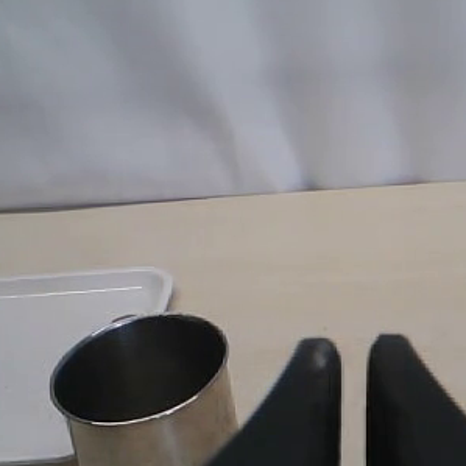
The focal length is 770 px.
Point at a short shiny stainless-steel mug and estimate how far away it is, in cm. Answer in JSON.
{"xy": [144, 388], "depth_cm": 40.9}
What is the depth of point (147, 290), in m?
0.573
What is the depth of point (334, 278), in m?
0.573
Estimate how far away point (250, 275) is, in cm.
58.9
